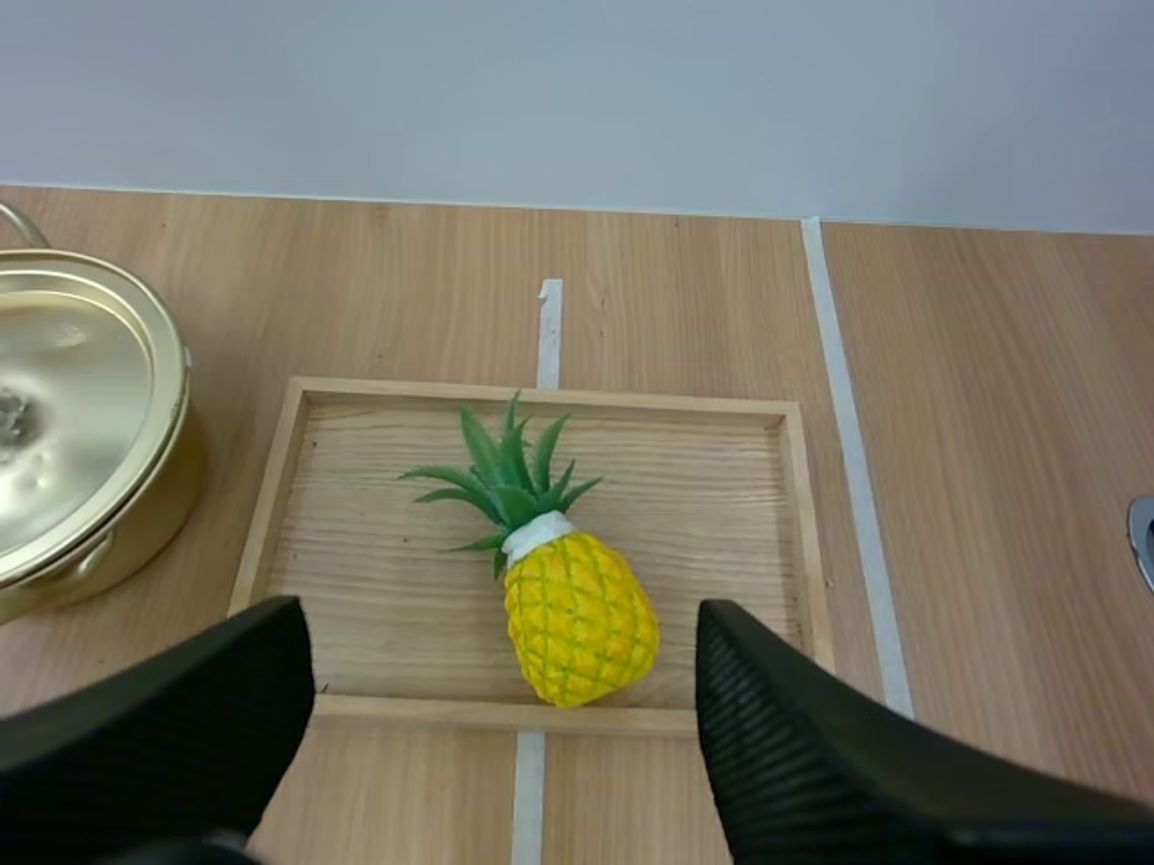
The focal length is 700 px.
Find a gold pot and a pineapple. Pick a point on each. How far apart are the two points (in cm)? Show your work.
Gold pot: pixel (101, 440), depth ≈ 28.5 cm
Pineapple: pixel (583, 622), depth ≈ 26.4 cm
Offset in the image plane ≈ 21.0 cm
Depth offset = 28.5 - 26.4 = 2.1 cm
Total distance = √(offset in the image plane² + depth offset²) = √(21.0² + 2.1²) = 21.1 cm
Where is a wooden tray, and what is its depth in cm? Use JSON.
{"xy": [704, 500], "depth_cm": 35.2}
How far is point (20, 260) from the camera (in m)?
0.325
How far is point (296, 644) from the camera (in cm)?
11.3
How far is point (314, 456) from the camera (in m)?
0.354
